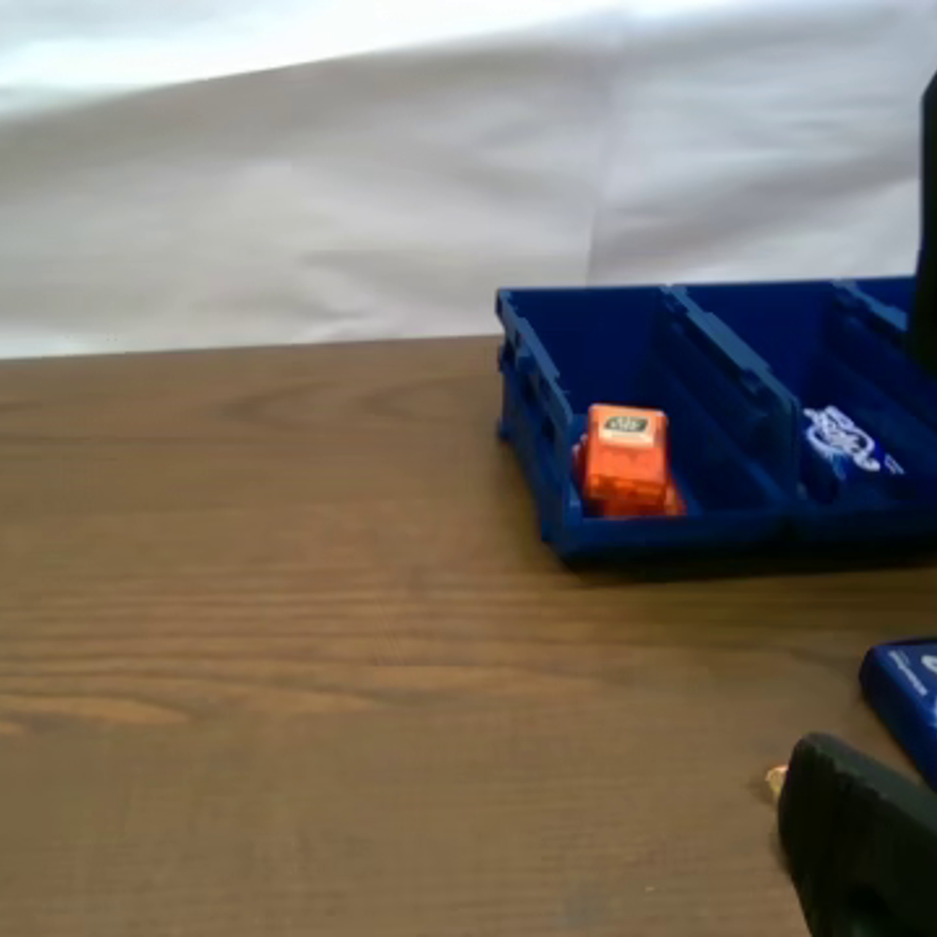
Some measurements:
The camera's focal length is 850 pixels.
how far r the fingers from the orange candy at 628,456
320mm

how far r the fingers from the blue pack at 844,435
418mm

